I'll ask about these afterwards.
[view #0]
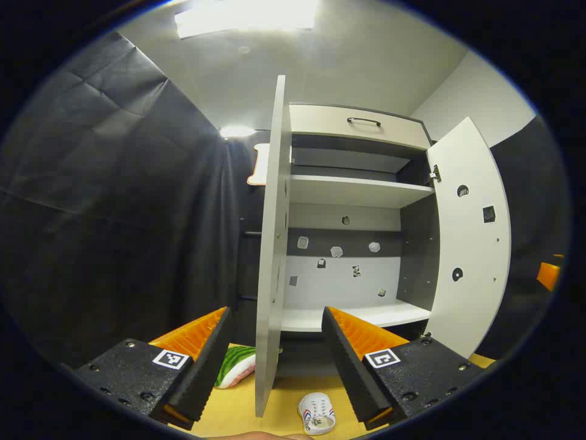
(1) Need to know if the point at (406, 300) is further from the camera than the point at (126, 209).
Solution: yep
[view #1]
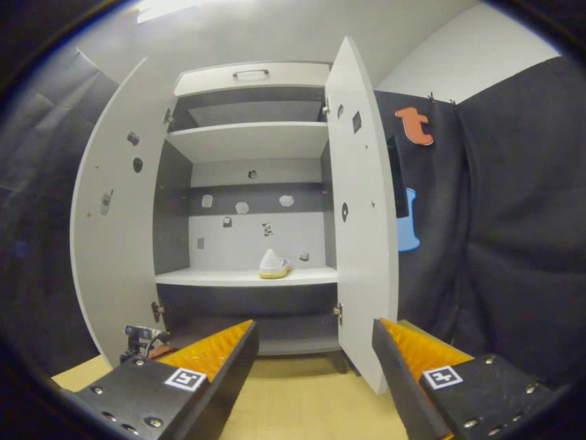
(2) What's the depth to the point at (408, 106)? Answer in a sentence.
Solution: That's 94.4 centimetres.
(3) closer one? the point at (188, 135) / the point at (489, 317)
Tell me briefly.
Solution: Looks like the point at (188, 135).
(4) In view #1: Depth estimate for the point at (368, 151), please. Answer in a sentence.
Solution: I'd say 28.4 centimetres.
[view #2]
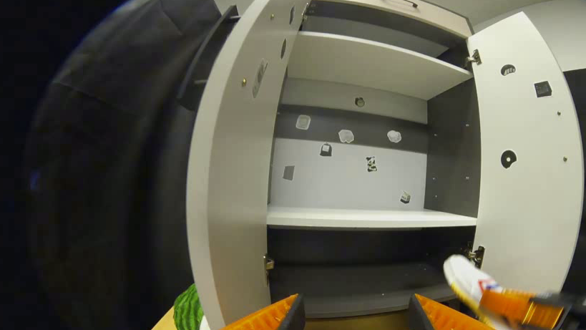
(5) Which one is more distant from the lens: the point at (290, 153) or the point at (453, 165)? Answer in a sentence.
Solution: The point at (290, 153) is the farther one.
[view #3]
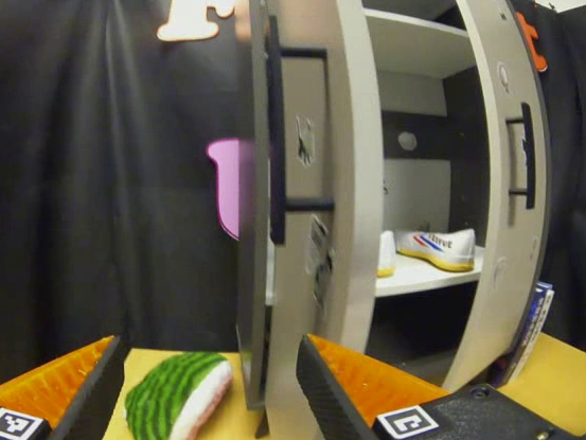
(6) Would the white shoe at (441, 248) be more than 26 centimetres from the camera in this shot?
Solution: yep
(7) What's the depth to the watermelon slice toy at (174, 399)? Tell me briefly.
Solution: Somewhere near 41.7 centimetres.
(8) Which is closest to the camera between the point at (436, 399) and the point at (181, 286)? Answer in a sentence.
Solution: The point at (436, 399) is the nearer one.
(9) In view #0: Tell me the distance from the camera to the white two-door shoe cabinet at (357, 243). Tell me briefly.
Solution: Depth: 75.2 centimetres.
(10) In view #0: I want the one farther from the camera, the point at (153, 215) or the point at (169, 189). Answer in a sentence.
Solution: The more distant is the point at (169, 189).
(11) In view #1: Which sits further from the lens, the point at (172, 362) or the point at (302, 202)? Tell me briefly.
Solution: The point at (302, 202).
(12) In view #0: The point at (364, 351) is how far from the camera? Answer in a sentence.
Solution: Its depth is about 8.1 centimetres.
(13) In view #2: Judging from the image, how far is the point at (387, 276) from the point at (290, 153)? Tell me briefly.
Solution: Around 47.8 centimetres.
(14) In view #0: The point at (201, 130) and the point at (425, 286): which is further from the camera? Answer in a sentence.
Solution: That would be the point at (201, 130).
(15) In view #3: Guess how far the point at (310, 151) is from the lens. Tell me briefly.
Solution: Maybe 22.7 centimetres.
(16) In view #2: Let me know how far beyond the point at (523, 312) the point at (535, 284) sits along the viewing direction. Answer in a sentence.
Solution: My estimate is 8.5 centimetres.
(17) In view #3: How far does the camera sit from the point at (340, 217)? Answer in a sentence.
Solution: Its depth is about 17.3 centimetres.
